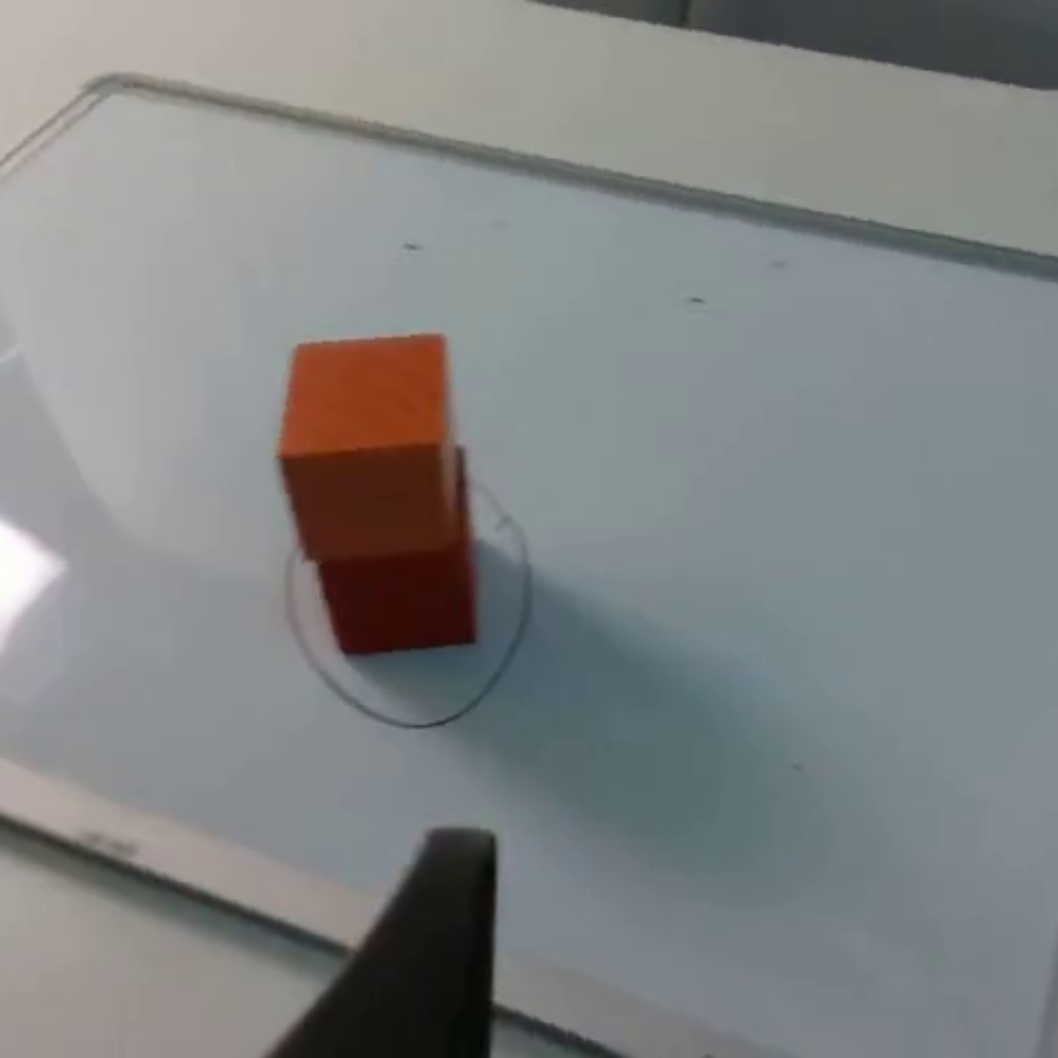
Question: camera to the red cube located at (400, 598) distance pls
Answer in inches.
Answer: ~17.6 inches

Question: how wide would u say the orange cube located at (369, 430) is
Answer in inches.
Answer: ~2.0 inches

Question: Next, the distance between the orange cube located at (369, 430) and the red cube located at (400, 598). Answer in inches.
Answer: ~2.8 inches

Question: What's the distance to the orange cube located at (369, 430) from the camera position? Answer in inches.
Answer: ~15.7 inches

